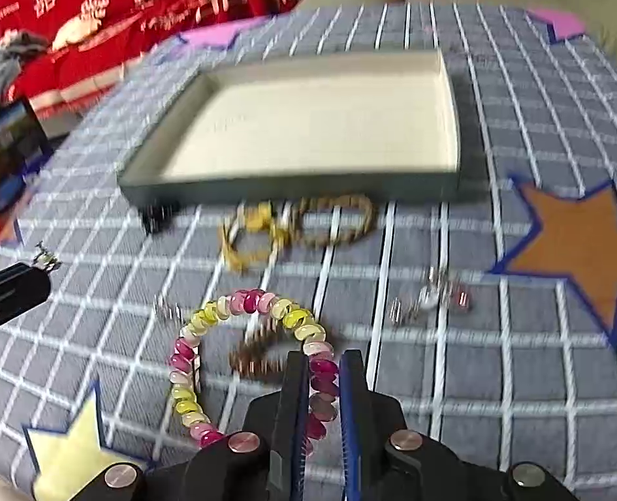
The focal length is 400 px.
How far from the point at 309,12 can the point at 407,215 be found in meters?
0.527

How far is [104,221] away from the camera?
0.360m

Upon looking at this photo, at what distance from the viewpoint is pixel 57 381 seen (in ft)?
0.833

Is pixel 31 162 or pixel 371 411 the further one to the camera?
pixel 31 162

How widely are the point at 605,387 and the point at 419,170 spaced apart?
0.608 feet

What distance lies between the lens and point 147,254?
12.47 inches

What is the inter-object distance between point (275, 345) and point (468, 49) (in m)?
0.433

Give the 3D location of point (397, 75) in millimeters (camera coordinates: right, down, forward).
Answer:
(97, -196, 410)

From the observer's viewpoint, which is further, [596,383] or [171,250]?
[171,250]

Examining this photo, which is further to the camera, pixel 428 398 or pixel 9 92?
pixel 9 92

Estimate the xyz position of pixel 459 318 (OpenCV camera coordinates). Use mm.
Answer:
(90, 40, 226)

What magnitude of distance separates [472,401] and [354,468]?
0.155m

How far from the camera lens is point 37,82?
1.315m

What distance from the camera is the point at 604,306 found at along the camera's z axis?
20.6 cm

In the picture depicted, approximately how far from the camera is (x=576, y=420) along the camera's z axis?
170 mm

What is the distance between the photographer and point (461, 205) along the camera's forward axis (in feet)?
0.917

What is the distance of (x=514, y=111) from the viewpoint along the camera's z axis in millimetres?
342

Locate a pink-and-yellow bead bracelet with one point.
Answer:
(196, 329)
